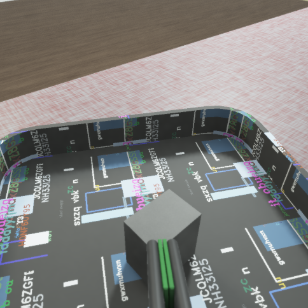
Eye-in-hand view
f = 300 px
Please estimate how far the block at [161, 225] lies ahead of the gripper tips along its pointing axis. 16 millimeters.
